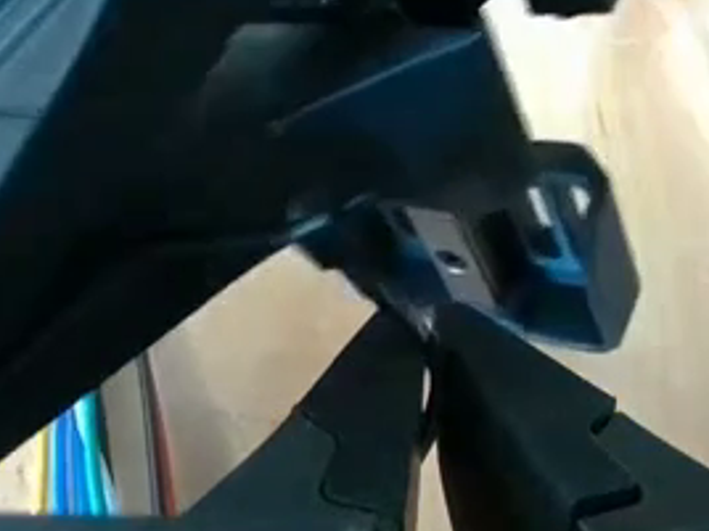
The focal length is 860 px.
Question: Of the two, pixel (514, 157) and pixel (30, 455), which one is farther back? Tell me briefly.
Answer: Pixel (30, 455), I'd say.

Question: Determine the distance from pixel (183, 173) to pixel (514, 157). Tell me briefly.
Answer: About 1.9 inches apart.

Question: Measure pixel (691, 146) to pixel (691, 381), straight line. Tell me briefly.
Answer: ~3.5 inches

Question: is pixel (271, 482) closer than 4.6 inches to the camera
(Y/N)
Answer: Y.

Question: How far off is pixel (183, 173) from whoever took this picture? Tell me briefly.
Answer: The depth is 3.4 inches.

Question: Please report the distance between the lens and pixel (691, 146). Tell me briefly.
Answer: About 9.6 inches.

Question: What's the range from the camera to pixel (691, 381)? Tell me briefly.
Answer: Approximately 7.2 inches.

